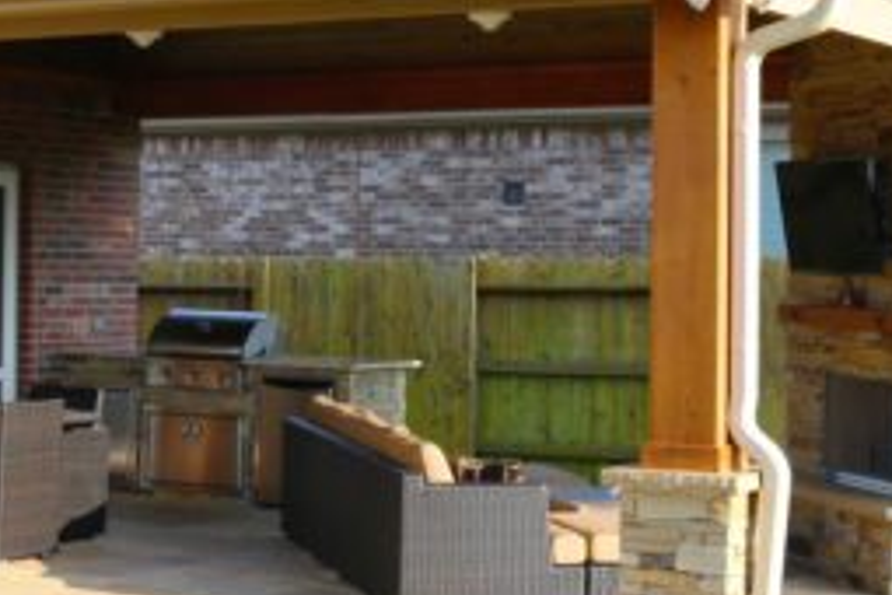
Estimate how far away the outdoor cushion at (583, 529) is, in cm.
936.7
